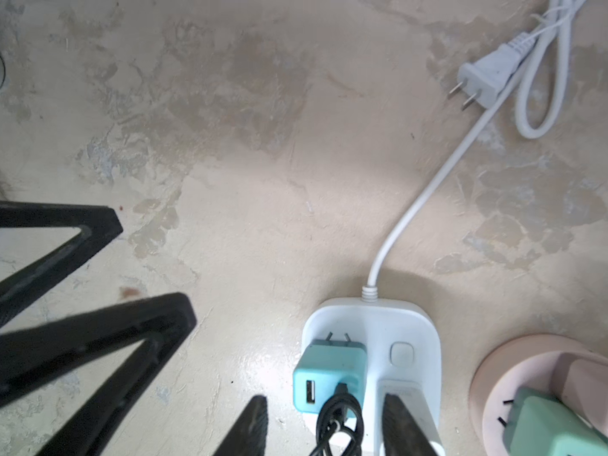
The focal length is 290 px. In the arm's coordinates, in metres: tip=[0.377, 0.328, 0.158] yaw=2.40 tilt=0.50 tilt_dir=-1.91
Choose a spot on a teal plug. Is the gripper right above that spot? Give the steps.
Teal plug: at (559, 454)
Spot straight below the gripper: (354, 327)
Offset right in the picture ≈ 0.105 m
Offset up in the picture ≈ -0.042 m
Picture right, in the arm's axes = (cos(yaw), sin(yaw)) = (cos(2.40), sin(2.40)) = (-0.737, 0.675)
Picture up, in the arm's axes = (-sin(yaw), cos(yaw)) = (-0.675, -0.737)
Move = offset right * picture right + offset up * picture up = 0.105 * (-0.737, 0.675) + (-0.042) * (-0.675, -0.737) = (-0.049, 0.102) m
New position = tip + move = (0.377, 0.328) + (-0.049, 0.102) = (0.328, 0.430) m
Length of the move = sqrt((-0.049)^2 + 0.102^2) = 0.113 m
Lined up (within 0.02 m)? 0.113 >= 0.02, so no
